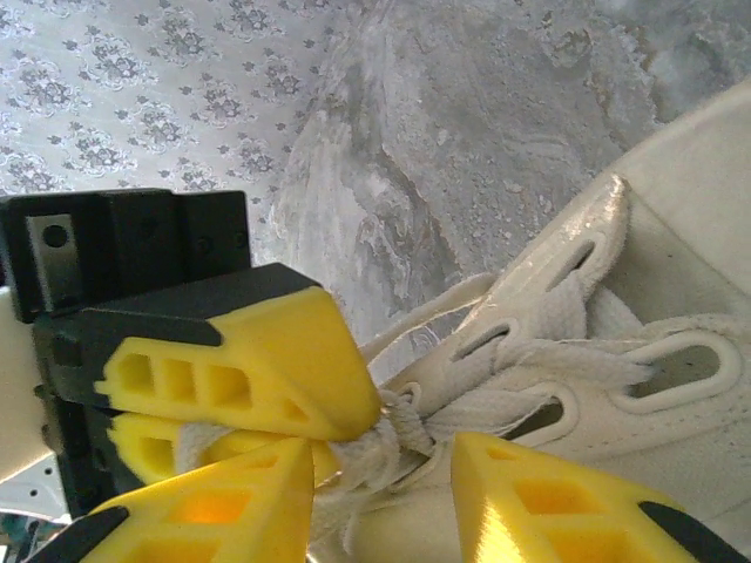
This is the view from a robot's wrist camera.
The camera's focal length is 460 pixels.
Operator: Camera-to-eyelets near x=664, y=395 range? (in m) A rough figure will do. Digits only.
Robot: 0.09
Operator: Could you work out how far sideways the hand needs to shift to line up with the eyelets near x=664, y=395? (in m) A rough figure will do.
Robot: 0.05 right
